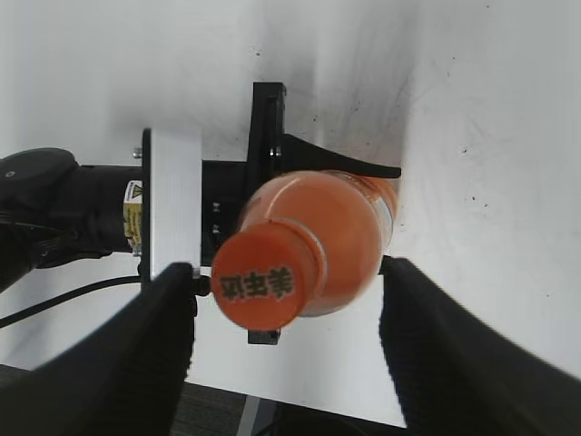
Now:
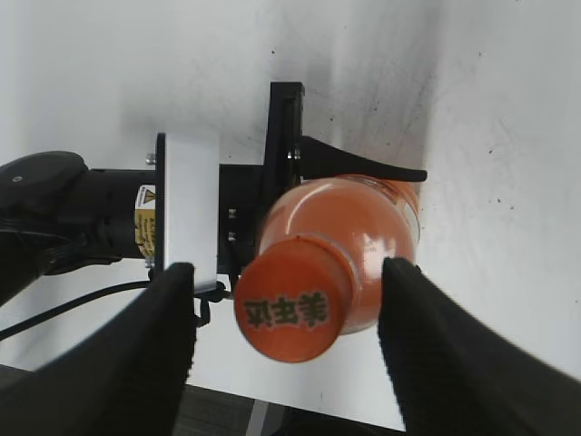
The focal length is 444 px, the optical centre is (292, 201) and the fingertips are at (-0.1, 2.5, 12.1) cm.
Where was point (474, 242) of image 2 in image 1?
[450, 239]
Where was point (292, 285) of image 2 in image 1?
[262, 261]
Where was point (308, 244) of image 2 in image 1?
[278, 227]
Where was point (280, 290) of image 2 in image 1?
[252, 266]
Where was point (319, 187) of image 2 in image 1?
[294, 179]
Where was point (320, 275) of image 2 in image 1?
[287, 252]
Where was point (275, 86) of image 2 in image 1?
[257, 86]
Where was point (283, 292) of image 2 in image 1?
[254, 268]
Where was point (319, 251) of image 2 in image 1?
[288, 232]
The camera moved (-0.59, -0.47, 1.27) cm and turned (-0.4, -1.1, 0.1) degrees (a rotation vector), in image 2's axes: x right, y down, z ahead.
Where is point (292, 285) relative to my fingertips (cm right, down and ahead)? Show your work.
Same point in image 1: (262, 261)
Lens distortion: small
Corrected for the turn = (262, 261) rotated by (0.4, 1.1, -0.1) degrees = (271, 258)
Disparity in y = 258 - 285 = -27 px
Pixels from centre = 258 - 201 = 57 px
Depth = (focal length * move down - pixels from centre * move ahead) / disparity = (444 * (-0.47) - 57 * 1.27) / (-27) = (-208.68 - 72.39) / (-27) = -281.07 / (-27) = 10.4 cm
Right of the camera = (x - centre x) * depth / focal length = (292 - 292) * 10.4 / 444 = 0.0 cm
Down from the camera = (y - centre y) * depth / focal length = (285 - 201) * 10.4 / 444 = 2.0 cm
Offset = (right, down, depth) - fingertips = (0.0, 2.0, 10.4) - (-0.1, 2.5, 12.1) = (0.1, -0.5, -1.7) cm
If I closed now, would that point be between the fingertips? maybe
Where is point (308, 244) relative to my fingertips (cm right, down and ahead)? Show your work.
Same point in image 1: (278, 227)
Lens distortion: small
Corrected for the turn = (278, 227) rotated by (0.4, 1.1, -0.1) degrees = (287, 224)
Disparity in x = 287 - 308 = -21 px
Pixels from centre = 287 - 292 = -5 px
Depth = (focal length * move right - pixels from centre * move ahead) / disparity = (444 * (-0.59) - (-5) * 1.27) / (-21) = (-261.96 - (-6.35)) / (-21) = -255.61 / (-21) = 12.2 cm
Right of the camera = (x - centre x) * depth / focal length = (308 - 292) * 12.2 / 444 = 0.4 cm
Down from the camera = (y - centre y) * depth / focal length = (244 - 201) * 12.2 / 444 = 1.2 cm
Offset = (right, down, depth) - fingertips = (0.4, 1.2, 12.2) - (-0.1, 2.5, 12.1) = (0.5, -1.3, 0.1) cm
If I closed now, would that point be between the fingertips? maybe
